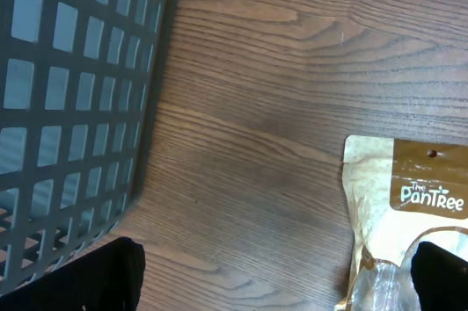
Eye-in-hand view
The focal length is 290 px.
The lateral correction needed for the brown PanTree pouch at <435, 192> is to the right.
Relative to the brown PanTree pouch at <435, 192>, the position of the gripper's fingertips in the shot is lower.
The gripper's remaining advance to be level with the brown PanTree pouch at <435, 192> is 13.7cm.
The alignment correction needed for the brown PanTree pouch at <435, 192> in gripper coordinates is 14.0cm to the right and 6.8cm down.
